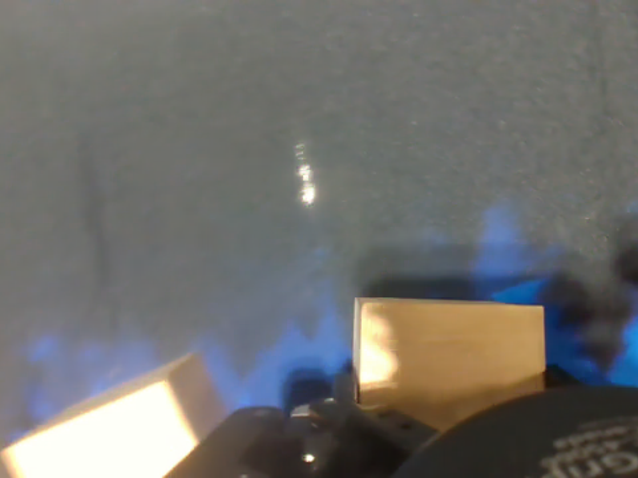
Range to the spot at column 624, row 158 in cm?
26.3 cm

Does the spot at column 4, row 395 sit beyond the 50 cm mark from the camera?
no

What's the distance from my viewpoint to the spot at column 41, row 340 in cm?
27.2 cm

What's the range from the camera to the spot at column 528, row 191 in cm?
26.5 cm

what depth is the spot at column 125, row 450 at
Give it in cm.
21.6 cm

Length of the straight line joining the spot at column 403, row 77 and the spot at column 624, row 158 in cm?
10.5 cm

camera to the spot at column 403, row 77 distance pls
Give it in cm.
26.4 cm

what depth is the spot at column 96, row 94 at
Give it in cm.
26.6 cm

